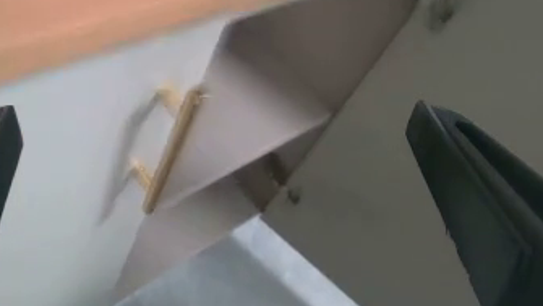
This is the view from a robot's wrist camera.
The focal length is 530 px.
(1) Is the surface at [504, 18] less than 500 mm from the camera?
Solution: Nope
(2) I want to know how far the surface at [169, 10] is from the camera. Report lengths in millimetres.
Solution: ~252 mm
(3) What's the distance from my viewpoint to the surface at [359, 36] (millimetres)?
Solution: ~748 mm
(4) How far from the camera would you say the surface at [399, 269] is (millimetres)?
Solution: ~909 mm
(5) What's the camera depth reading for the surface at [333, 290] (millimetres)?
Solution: ~1138 mm
